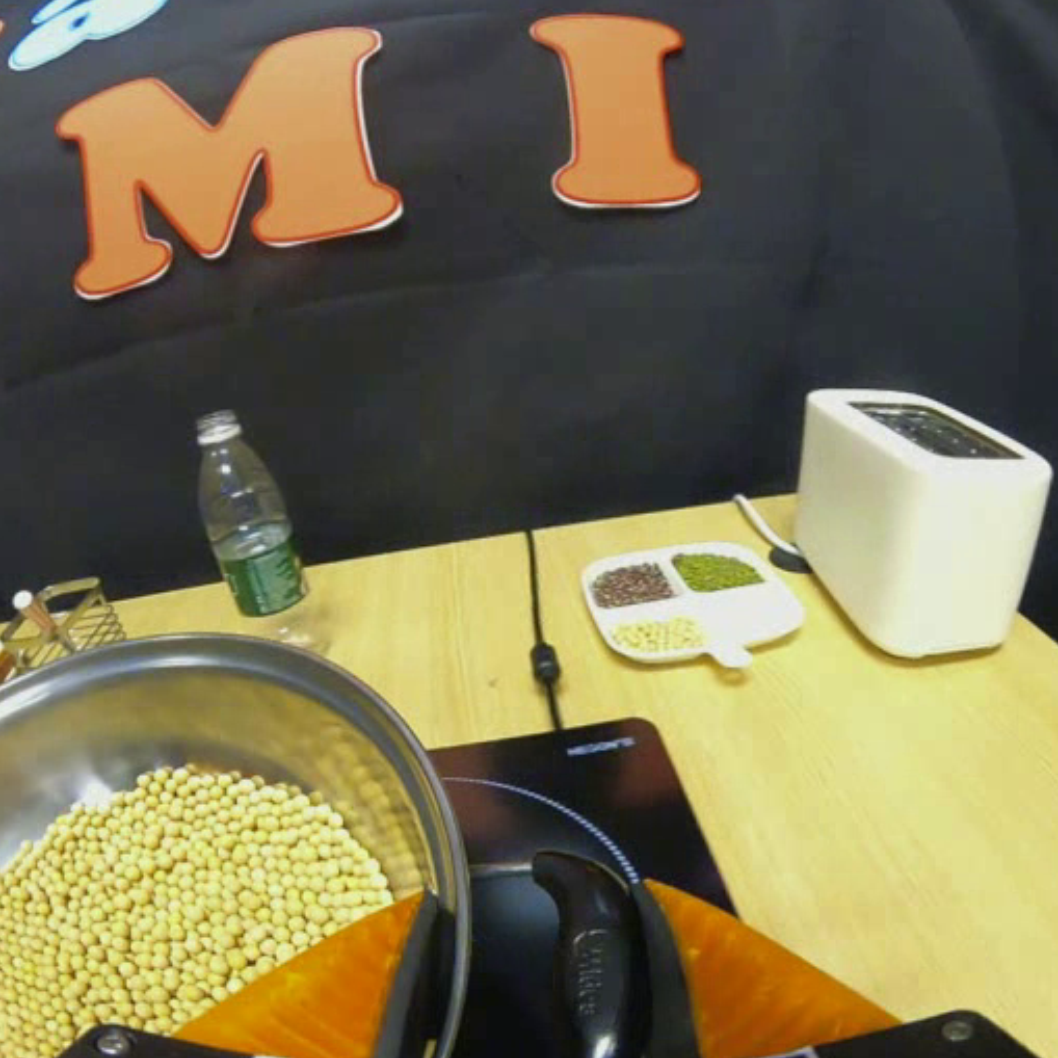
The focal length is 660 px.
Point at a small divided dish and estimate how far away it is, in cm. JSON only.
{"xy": [745, 614], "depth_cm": 45.5}
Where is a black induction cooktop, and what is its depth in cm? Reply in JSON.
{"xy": [597, 790], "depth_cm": 29.4}
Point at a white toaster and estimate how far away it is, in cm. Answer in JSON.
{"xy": [921, 489], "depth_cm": 32.7}
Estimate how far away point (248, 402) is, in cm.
61.3
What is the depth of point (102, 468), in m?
0.623
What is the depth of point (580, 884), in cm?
13.6
